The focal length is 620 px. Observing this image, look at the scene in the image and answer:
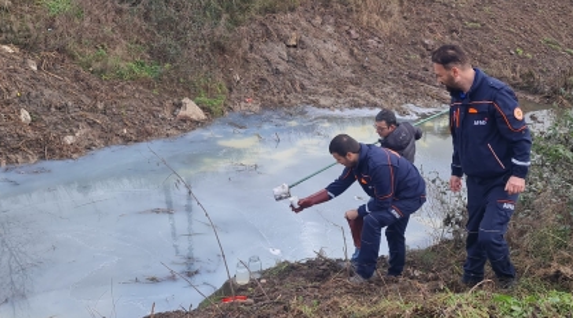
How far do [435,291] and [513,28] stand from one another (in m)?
11.4

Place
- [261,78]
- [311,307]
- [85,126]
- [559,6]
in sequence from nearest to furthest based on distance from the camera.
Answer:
[311,307] → [85,126] → [261,78] → [559,6]

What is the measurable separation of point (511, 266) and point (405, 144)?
1.53 meters

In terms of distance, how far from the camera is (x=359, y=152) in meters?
4.71

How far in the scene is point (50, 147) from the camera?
8735 mm

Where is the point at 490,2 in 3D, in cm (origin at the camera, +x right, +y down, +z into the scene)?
(517, -399, 1535)

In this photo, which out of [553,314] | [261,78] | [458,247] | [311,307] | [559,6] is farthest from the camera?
[559,6]

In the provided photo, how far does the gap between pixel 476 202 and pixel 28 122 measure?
6752 mm

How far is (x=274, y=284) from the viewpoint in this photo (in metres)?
5.36

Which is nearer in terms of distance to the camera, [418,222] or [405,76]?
[418,222]

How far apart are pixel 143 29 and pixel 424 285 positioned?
8.39 m

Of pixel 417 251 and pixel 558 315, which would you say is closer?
pixel 558 315

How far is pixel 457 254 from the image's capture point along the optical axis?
5533 mm

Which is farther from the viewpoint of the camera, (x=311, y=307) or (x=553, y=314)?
(x=311, y=307)

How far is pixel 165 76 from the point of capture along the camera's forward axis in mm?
10829

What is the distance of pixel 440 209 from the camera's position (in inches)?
254

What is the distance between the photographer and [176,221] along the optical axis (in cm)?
687

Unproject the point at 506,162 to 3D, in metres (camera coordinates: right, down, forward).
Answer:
(1.54, 0.02, 4.22)

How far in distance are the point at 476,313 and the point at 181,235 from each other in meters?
3.85

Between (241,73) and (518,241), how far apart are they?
7103 millimetres

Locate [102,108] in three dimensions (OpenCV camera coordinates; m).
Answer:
(-2.77, -0.76, 9.72)

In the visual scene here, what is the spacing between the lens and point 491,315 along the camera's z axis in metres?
3.46

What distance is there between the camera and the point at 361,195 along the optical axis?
24.2 ft
